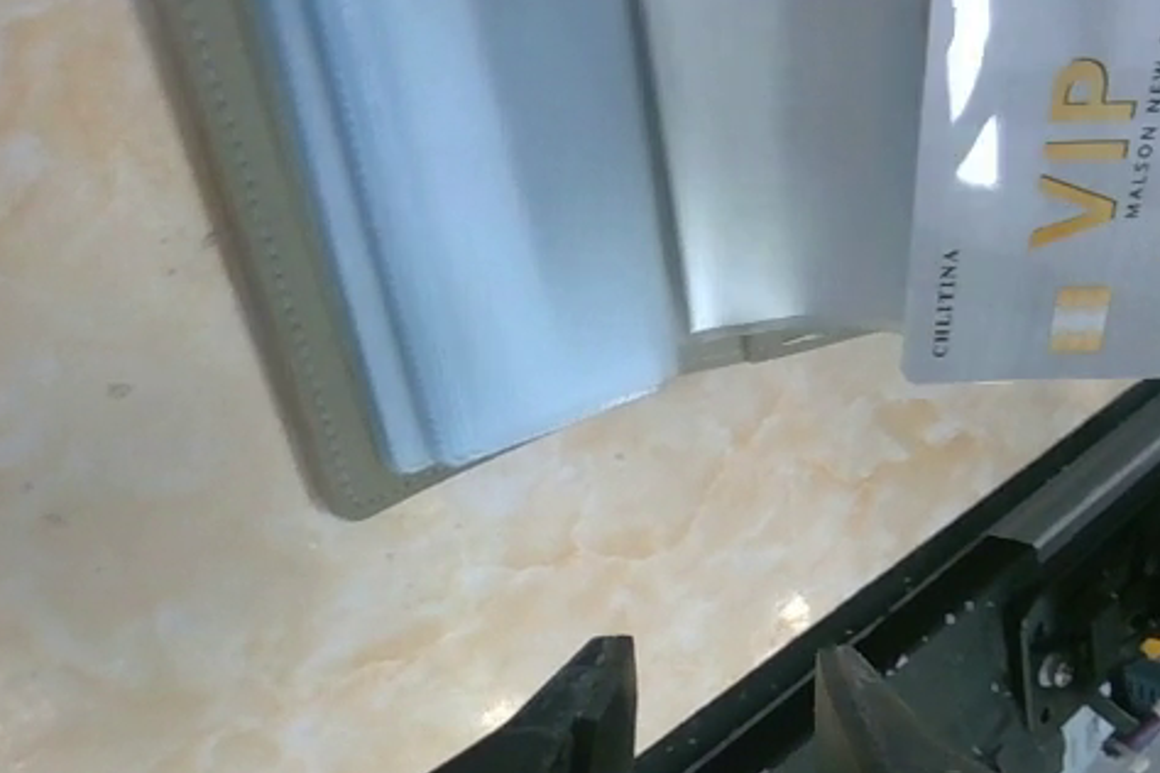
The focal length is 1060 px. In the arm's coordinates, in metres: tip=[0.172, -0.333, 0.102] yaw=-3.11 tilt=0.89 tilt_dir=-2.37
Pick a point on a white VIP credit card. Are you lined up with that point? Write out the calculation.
White VIP credit card: at (1107, 59)
Where the gripper would land if lowered straight down: (417, 529)
Offset right in the picture ≈ 0.055 m
Offset up in the picture ≈ 0.082 m
Picture right, in the arm's axes = (cos(yaw), sin(yaw)) = (cos(-3.11), sin(-3.11)) = (-1.000, -0.032)
Picture up, in the arm's axes = (-sin(yaw), cos(yaw)) = (0.032, -1.000)
Move = offset right · picture right + offset up · picture up = 0.055 · (-1.000, -0.032) + 0.082 · (0.032, -1.000) = (-0.052, -0.084) m
Target = tip + move = (0.172, -0.333) + (-0.052, -0.084) = (0.120, -0.417) m
Distance to move = √((-0.052)² + (-0.084)²) = 0.099 m
Lined up (within 0.02 m)? 0.099 ≥ 0.02, so no
